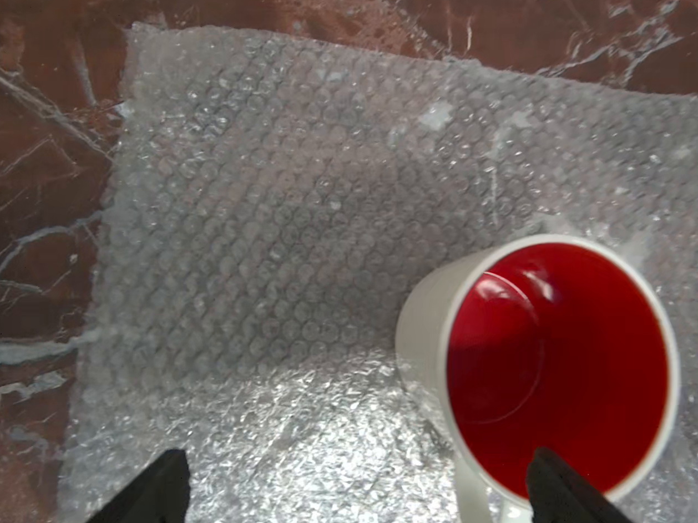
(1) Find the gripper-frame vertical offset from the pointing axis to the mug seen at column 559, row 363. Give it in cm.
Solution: It's 4.0 cm down.
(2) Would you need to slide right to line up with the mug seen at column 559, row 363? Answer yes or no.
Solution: yes
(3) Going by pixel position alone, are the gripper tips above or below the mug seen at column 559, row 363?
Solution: In the photo, the gripper tips are below the mug seen at column 559, row 363.
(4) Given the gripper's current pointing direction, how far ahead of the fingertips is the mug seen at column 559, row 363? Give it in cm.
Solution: It's 8.0 cm.
